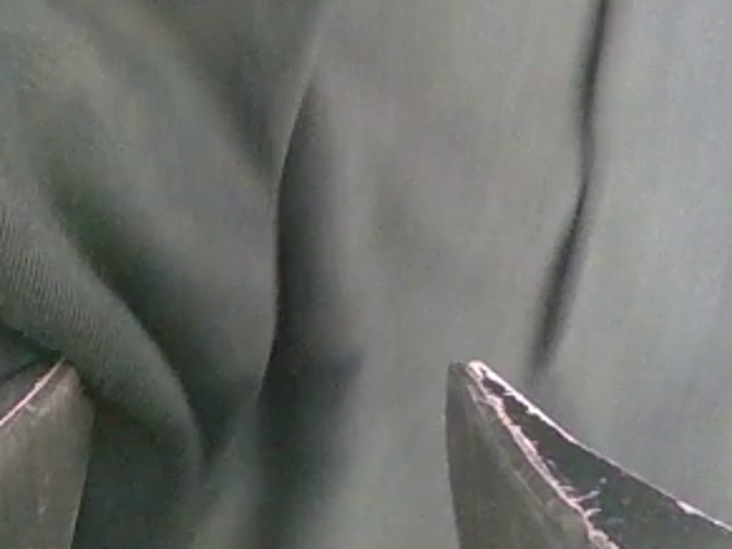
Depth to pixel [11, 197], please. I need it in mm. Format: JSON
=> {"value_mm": 124}
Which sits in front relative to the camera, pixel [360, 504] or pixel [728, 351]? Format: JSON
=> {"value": "pixel [360, 504]"}
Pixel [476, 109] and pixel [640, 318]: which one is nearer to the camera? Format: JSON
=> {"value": "pixel [476, 109]"}
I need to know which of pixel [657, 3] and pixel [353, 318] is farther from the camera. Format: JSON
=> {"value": "pixel [657, 3]"}
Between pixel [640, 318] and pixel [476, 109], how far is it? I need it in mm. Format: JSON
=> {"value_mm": 76}
